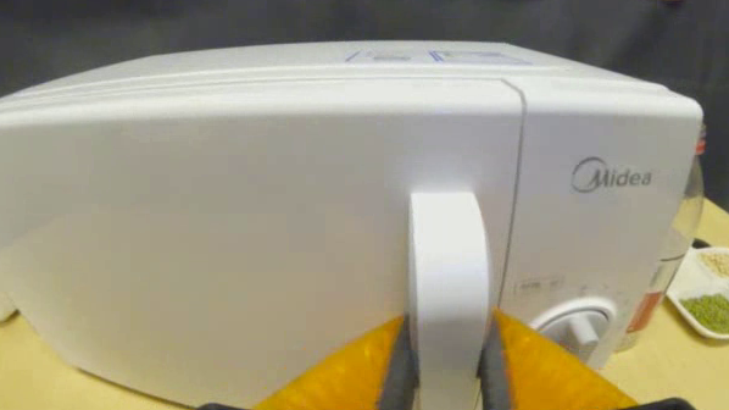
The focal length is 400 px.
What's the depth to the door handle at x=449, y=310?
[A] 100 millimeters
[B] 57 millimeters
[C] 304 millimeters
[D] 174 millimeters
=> A
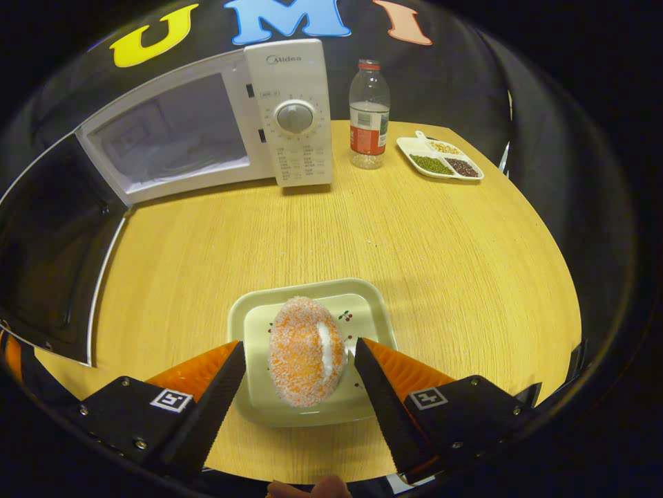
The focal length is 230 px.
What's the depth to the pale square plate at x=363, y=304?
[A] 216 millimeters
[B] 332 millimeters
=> A
